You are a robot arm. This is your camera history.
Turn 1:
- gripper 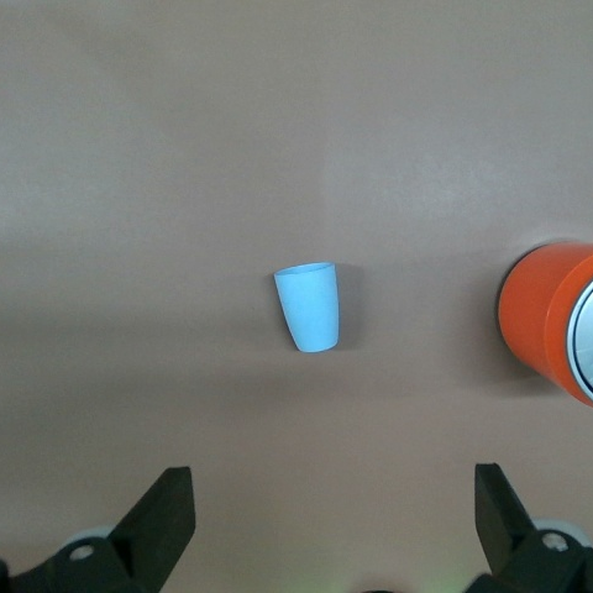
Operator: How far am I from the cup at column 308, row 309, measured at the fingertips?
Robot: About 44.0 cm
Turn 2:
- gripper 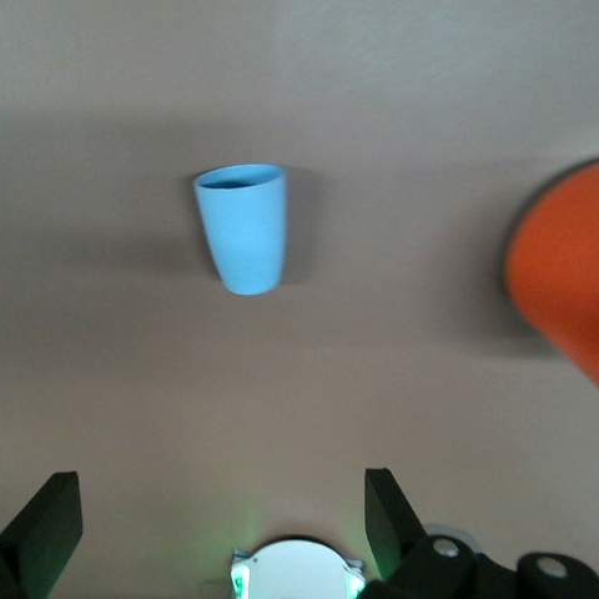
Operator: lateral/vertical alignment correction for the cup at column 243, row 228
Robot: Right by 0.4 cm; up by 9.2 cm
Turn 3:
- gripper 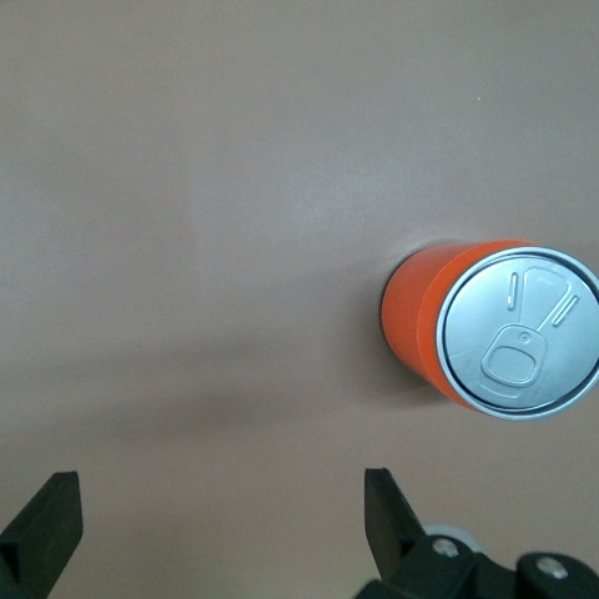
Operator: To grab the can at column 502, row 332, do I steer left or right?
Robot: Right
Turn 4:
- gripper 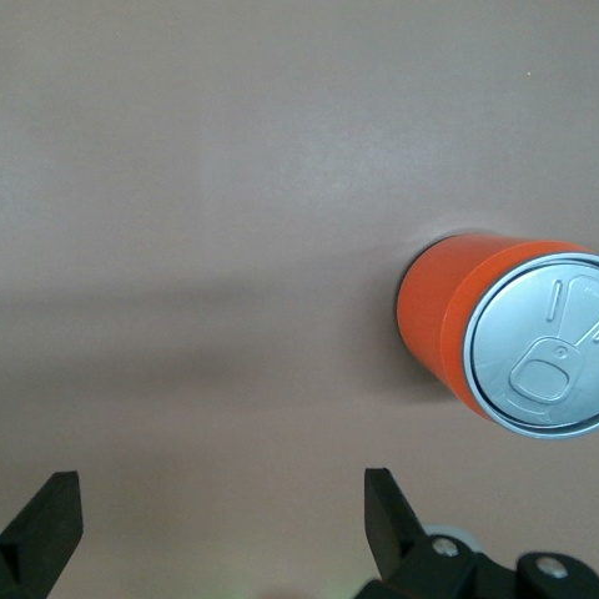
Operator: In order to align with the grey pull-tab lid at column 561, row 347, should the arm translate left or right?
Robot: Right
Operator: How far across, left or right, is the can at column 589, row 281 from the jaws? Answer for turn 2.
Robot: Right by 25.7 cm
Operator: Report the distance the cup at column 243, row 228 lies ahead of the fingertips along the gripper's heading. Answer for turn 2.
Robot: About 26.2 cm
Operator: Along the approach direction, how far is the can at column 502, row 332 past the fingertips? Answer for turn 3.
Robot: About 28.9 cm
